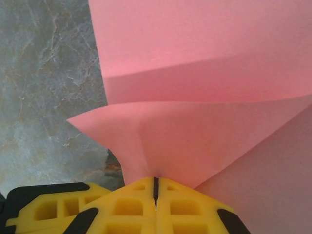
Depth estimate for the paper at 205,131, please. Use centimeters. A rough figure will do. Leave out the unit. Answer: 7
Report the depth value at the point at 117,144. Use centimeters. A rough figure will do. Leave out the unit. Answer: 10
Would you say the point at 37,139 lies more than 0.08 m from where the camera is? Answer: Yep.
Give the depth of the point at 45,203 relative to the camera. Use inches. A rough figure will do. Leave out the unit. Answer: 4
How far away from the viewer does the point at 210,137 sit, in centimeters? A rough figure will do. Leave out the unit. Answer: 7
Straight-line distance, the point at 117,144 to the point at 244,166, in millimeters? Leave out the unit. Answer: 63
